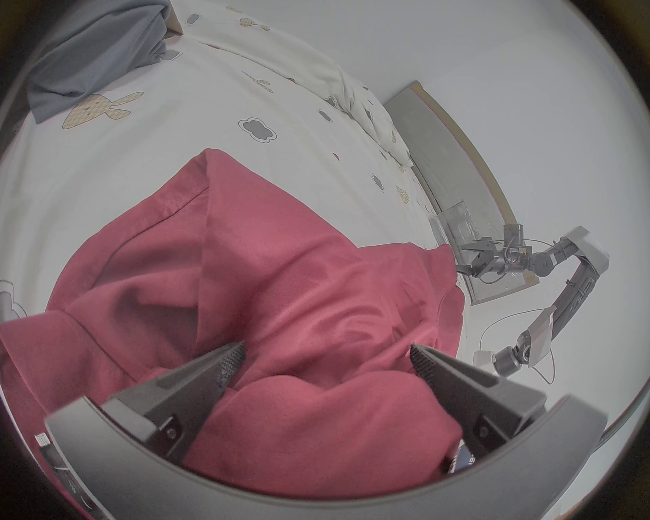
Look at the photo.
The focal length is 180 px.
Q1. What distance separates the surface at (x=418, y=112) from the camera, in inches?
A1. Its depth is about 33 inches.

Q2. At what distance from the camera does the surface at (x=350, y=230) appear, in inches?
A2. About 8 inches from the camera.

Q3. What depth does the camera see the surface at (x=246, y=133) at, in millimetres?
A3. That's 151 millimetres.

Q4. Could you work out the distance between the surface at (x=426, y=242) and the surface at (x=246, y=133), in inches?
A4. approx 19 inches

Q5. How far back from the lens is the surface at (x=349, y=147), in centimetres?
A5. I'd estimate 33 centimetres.

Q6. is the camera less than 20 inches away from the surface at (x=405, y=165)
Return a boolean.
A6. False

